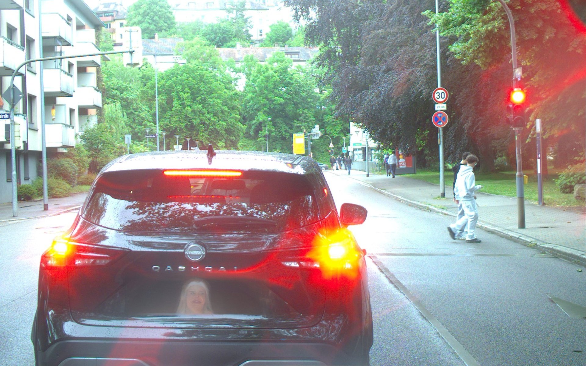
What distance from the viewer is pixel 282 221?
5246 millimetres

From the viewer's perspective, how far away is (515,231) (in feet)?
75.0

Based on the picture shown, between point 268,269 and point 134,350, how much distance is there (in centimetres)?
76

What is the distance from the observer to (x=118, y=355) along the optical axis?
16.7 ft

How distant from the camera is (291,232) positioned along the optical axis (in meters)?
5.14

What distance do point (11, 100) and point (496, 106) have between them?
82.0 feet

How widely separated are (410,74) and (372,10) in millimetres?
10503

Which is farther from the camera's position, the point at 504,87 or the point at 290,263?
the point at 504,87

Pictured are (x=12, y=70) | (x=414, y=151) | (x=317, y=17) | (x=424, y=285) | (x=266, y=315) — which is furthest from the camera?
(x=414, y=151)

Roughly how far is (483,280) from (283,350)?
9.22 meters

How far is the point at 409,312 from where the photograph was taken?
35.9 ft

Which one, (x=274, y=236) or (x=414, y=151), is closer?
(x=274, y=236)

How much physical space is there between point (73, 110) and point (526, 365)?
48892 millimetres

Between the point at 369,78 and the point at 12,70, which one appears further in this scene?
the point at 369,78

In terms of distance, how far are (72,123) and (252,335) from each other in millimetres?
51200

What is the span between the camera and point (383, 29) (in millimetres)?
57317

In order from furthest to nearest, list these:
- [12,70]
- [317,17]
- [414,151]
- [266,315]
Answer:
[414,151]
[317,17]
[12,70]
[266,315]

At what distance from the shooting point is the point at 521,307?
1148 centimetres

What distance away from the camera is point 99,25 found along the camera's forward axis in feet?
234

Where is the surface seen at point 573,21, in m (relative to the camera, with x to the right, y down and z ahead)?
(8.79, -4.89, 32.58)

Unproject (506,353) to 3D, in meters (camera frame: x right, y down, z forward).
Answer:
(1.80, 1.44, 8.71)

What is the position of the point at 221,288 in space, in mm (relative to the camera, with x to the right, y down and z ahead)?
(-339, 529, 5117)

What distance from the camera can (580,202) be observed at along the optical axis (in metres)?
30.1
